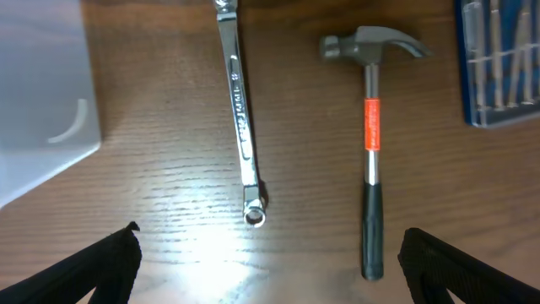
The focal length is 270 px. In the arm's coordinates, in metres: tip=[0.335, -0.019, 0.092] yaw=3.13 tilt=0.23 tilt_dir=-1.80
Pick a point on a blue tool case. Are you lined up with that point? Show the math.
Blue tool case: at (498, 59)
Where the gripper would land: (261, 169)
Offset right in the image ≈ 0.150 m
Offset up in the image ≈ 0.076 m
Image right, in the arm's axes = (cos(yaw), sin(yaw)) = (cos(3.13), sin(3.13)) = (-1.000, 0.012)
Image up, in the arm's axes = (-sin(yaw), cos(yaw)) = (-0.012, -1.000)
Move = offset right * image right + offset up * image up = 0.150 * (-1.000, 0.012) + 0.076 * (-0.012, -1.000) = (-0.151, -0.074) m
New position = tip + move = (0.335, -0.019) + (-0.151, -0.074) = (0.184, -0.093) m
Distance to move = sqrt((-0.151)^2 + (-0.074)^2) = 0.168 m
Lined up (within 0.02 m)? 0.168 >= 0.02, so no
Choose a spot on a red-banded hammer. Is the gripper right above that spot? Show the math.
Red-banded hammer: at (369, 143)
Where the gripper would land: (261, 169)
Offset right in the image ≈ 0.073 m
Offset up in the image ≈ 0.021 m
Image right, in the arm's axes = (cos(yaw), sin(yaw)) = (cos(3.13), sin(3.13)) = (-1.000, 0.012)
Image up, in the arm's axes = (-sin(yaw), cos(yaw)) = (-0.012, -1.000)
Move = offset right * image right + offset up * image up = 0.073 * (-1.000, 0.012) + 0.021 * (-0.012, -1.000) = (-0.073, -0.020) m
New position = tip + move = (0.335, -0.019) + (-0.073, -0.020) = (0.262, -0.039) m
Distance to move = sqrt((-0.073)^2 + (-0.020)^2) = 0.076 m
Lined up (within 0.02 m)? 0.076 >= 0.02, so no
